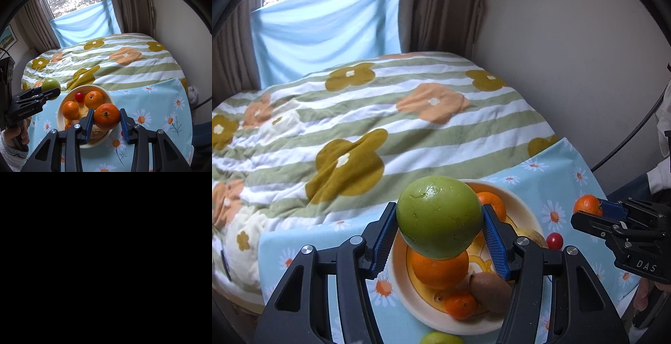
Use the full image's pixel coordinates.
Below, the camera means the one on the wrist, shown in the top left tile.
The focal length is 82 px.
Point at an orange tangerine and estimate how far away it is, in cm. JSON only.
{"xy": [107, 116], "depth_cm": 9.9}
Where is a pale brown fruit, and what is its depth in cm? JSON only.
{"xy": [96, 130], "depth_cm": 16.1}
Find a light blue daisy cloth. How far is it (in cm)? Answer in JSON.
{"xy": [152, 106], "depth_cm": 22.0}
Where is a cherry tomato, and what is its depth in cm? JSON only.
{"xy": [79, 97], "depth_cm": 26.4}
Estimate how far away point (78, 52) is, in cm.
84.6
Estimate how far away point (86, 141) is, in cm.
6.0
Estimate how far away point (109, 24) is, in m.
1.020
